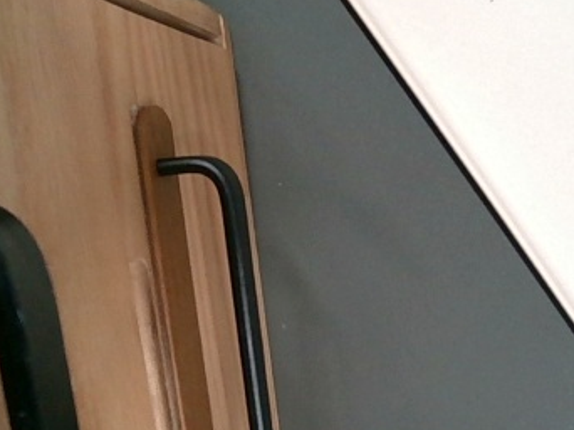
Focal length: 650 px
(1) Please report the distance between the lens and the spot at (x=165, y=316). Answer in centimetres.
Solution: 26.3 centimetres.
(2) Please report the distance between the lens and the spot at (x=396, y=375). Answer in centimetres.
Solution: 39.7 centimetres.
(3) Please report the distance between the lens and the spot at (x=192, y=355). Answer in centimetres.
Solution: 28.1 centimetres.
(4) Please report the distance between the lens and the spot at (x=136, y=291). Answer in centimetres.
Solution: 24.7 centimetres.
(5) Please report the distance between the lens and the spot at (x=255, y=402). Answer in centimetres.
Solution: 26.7 centimetres.
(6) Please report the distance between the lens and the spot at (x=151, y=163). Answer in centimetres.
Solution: 26.4 centimetres.
